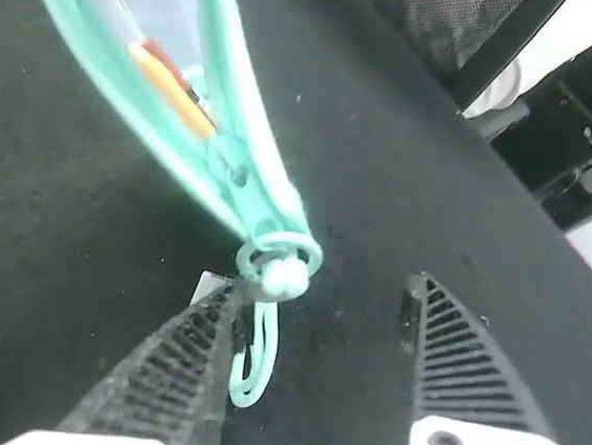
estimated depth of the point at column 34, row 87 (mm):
278
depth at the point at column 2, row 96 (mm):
268
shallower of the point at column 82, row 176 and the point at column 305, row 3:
point at column 82, row 176
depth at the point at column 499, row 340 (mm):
344
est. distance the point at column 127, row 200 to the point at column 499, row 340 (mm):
270
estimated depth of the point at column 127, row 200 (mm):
270
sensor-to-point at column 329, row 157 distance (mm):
359
